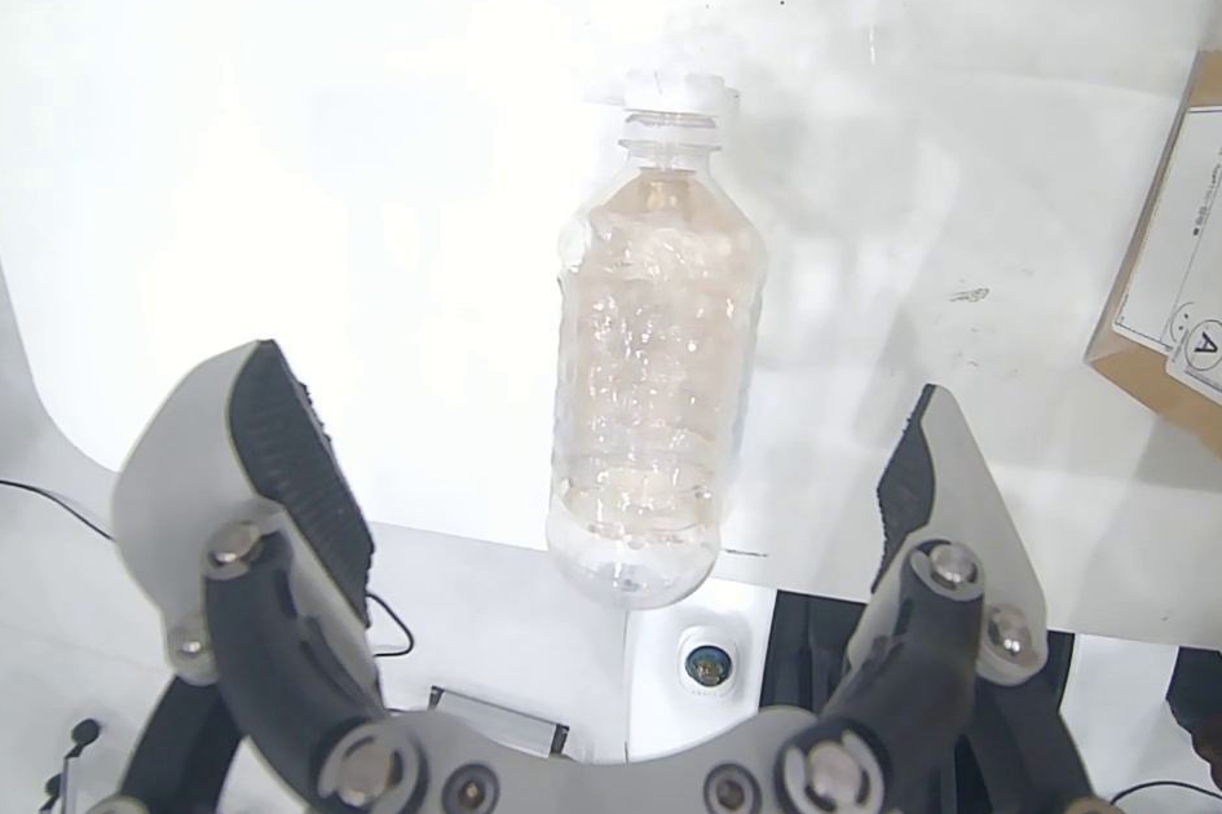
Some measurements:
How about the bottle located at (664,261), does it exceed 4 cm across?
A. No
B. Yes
B
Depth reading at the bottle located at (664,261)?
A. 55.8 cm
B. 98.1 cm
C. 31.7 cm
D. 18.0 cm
D
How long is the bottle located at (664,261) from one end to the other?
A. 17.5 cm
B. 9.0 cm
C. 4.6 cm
A
